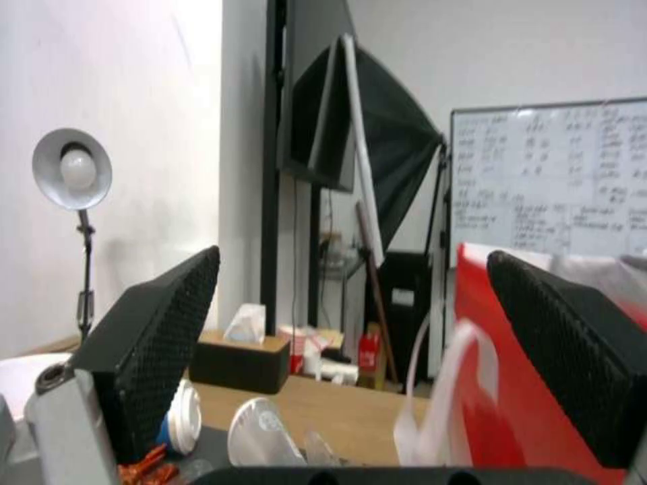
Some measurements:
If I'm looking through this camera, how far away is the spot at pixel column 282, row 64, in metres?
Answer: Around 0.889 metres.
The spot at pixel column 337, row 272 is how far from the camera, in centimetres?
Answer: Somewhere near 191.9 centimetres.
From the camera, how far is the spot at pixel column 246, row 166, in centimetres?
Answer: The camera is 98.4 centimetres from the spot at pixel column 246, row 166.
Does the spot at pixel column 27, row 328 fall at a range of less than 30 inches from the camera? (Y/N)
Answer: N
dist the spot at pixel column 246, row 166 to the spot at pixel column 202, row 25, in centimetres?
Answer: They're about 29.7 centimetres apart.
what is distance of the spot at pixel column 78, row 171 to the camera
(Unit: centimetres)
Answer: Close to 64.0 centimetres.
